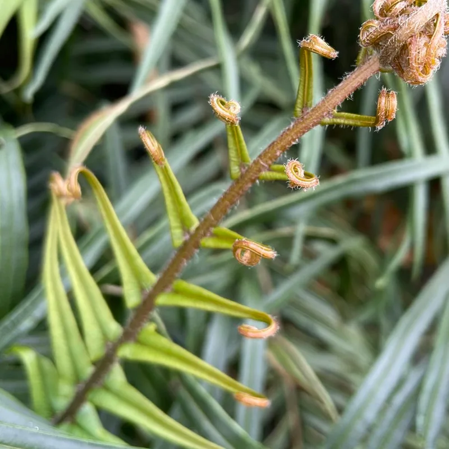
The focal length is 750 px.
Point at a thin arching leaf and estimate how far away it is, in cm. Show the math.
Location: (85, 292)
Edge pixels: (55, 200), (103, 353)
Apparent size = sqrt((103 - 55)^2 + (353 - 200)^2) = 160 px
Physical size: about 3.5 cm
Distance = focal length * physical size / apparent size = 750 * 3.5 / 160 = 16.4 cm
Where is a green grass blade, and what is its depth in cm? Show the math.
Location: (420, 186)
Edge pixels: (404, 83), (420, 271)
Apparent size = sqrt((420 - 404)^2 + (271 - 83)^2) = 189 px
Physical size: about 5.4 cm
Distance = focal length * physical size / apparent size = 750 * 5.4 / 189 = 21.4 cm
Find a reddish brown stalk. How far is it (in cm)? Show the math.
Location: (219, 215)
Edge pixels: (53, 420), (376, 55)
Apparent size = sqrt((376 - 53)^2 + (420 - 55)^2) = 487 px
Physical size: about 9.1 cm
Distance = focal length * physical size / apparent size = 750 * 9.1 / 487 = 14.0 cm
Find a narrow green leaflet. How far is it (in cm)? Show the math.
Location: (62, 313)
Edge pixels: (54, 200), (74, 384)
Apparent size = sqrt((74 - 54)^2 + (384 - 200)^2) = 185 px
Physical size: about 4.1 cm
Distance = focal length * physical size / apparent size = 750 * 4.1 / 185 = 16.6 cm
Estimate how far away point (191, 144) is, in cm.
22.2
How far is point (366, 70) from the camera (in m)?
0.130
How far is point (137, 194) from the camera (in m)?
0.208
